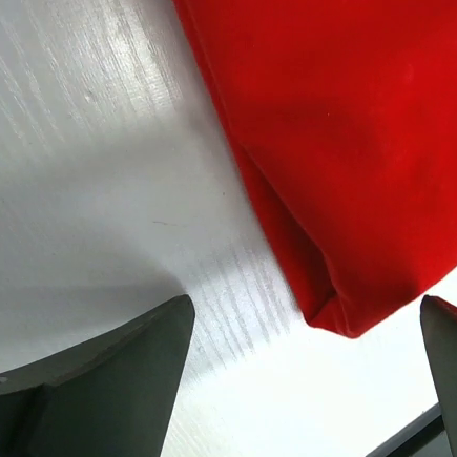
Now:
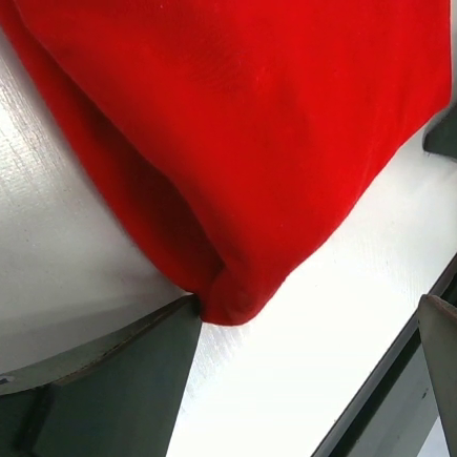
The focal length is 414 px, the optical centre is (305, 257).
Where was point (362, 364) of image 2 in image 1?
hidden
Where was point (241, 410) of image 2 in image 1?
[313, 386]
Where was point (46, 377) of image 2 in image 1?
on the gripper
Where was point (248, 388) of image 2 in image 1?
[321, 370]
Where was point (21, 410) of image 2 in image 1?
on the gripper
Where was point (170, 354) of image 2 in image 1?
on the gripper
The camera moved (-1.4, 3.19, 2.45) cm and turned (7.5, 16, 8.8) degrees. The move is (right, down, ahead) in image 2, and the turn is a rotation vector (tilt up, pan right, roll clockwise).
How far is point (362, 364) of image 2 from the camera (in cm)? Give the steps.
Match in image 1: hidden, so can't triangulate
Estimated depth ≈ 24.3 cm
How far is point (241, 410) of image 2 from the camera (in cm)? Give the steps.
Match in image 1: (313, 386)
Lens distortion: small
Corrected for the turn = (313, 386) rotated by (-7.5, -16, -8.8) degrees = (219, 459)
Parallax in y = 459 - 410 = 49 px
Pixels from centre = 459 - 257 = 202 px
Depth = (focal length · move down - pixels from centre · move ahead) / parallax = (414 · 3.19 - 202 · 2.45) / 49 = (1320.66 - 494.9) / 49 = 825.76 / 49 = 16.9 cm
